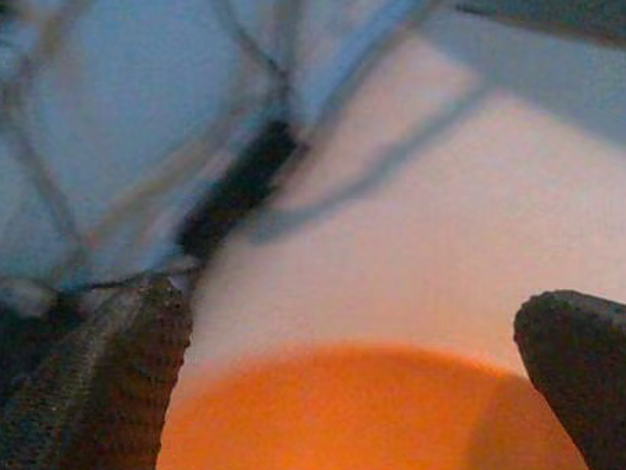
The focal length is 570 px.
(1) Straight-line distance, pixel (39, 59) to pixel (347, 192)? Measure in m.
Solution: 0.294 m
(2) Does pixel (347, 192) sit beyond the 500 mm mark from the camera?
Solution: no
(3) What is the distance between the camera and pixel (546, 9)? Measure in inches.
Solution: 11.6 in
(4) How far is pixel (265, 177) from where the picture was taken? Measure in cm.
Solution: 45.8 cm
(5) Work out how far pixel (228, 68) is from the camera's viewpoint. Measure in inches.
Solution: 18.7 in
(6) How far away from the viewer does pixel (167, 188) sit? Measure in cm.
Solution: 51.8 cm
